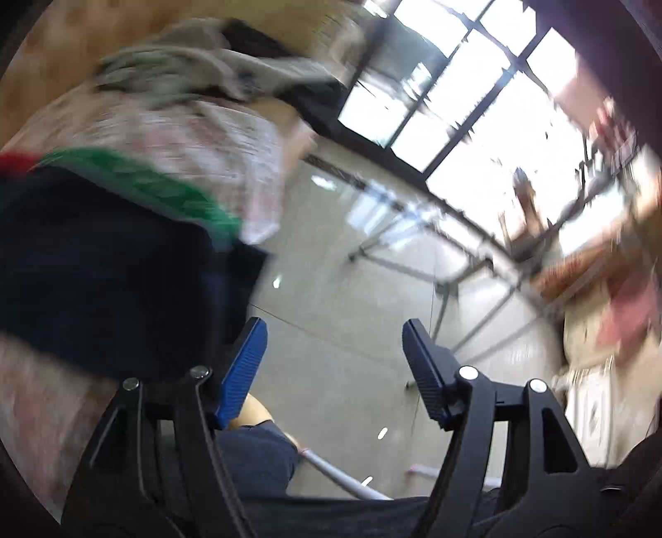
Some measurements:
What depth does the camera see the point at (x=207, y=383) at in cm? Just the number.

7.0

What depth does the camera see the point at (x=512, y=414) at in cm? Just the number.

5.8

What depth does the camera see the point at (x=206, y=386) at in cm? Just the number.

6.9

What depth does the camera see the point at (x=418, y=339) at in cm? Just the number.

9.6

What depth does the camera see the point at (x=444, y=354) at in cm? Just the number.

8.5

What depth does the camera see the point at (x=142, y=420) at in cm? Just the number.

4.9

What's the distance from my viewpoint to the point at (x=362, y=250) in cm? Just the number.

116.8

